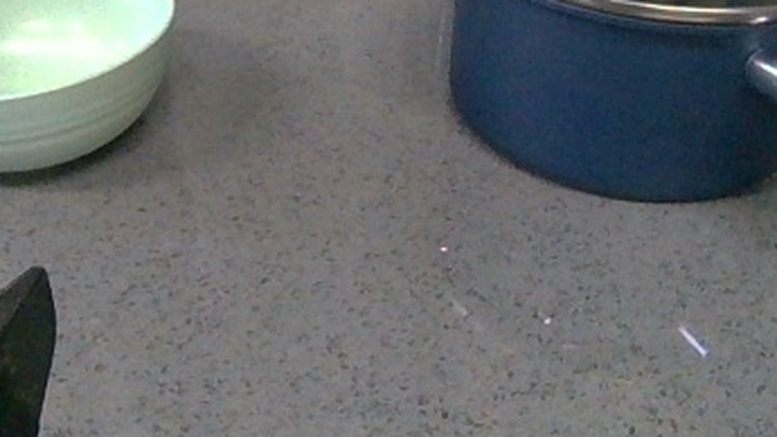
In the left-right direction, how far is the green bowl @ (7, 64) from the fingers?
[A] 0.169 meters left
[B] 0.169 meters right
Answer: A
Which way to the pot @ (649, 57) from the tool tip, left or right?
[A] right
[B] left
Answer: A
Along the gripper's pointing direction, would the pot @ (649, 57) lie beyond a 0.09 meters advance?
[A] No
[B] Yes
Answer: B
how much further forward from fingertips to the green bowl @ (7, 64)
[A] 0.580 meters
[B] 0.312 meters
Answer: B
